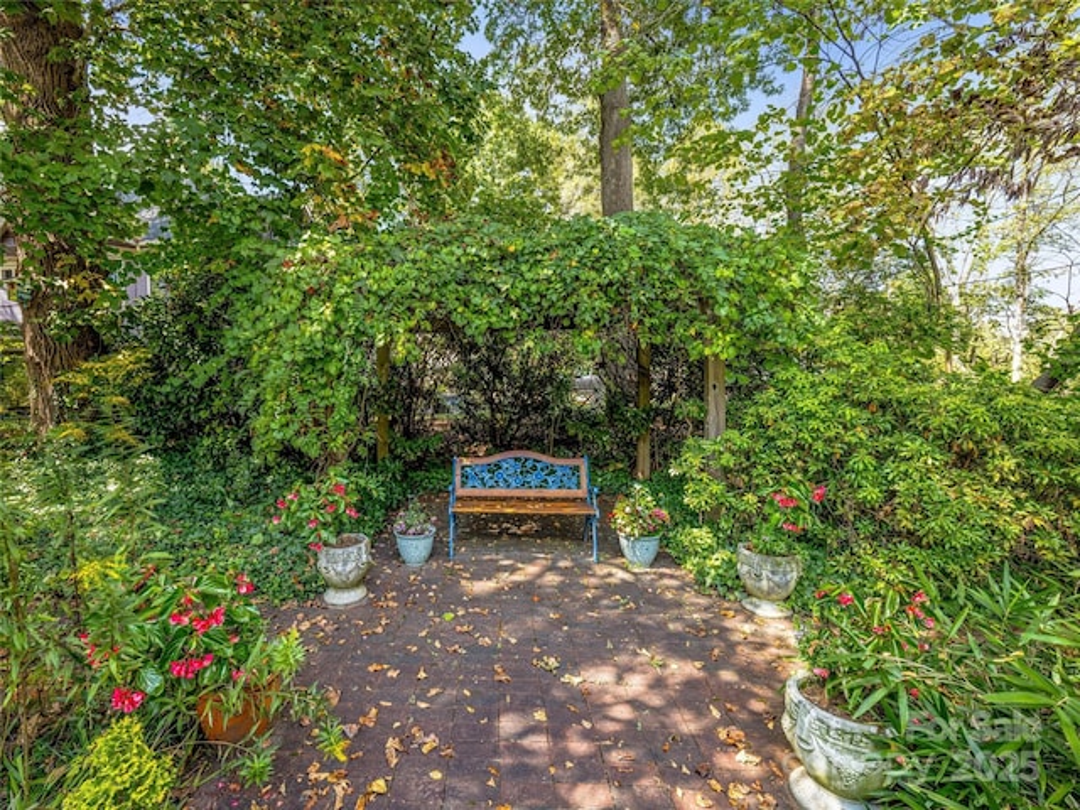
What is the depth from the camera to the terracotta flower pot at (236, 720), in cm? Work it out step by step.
Opposite edges: (197, 715), (269, 715)
Physical size across the view: about 34.4 cm
Size in the image = 269 - 197 = 72 px
Focal length: about 490 px
Depth = focal length * physical size / size in the image = 490 * 34.4 / 72 = 234.1 cm
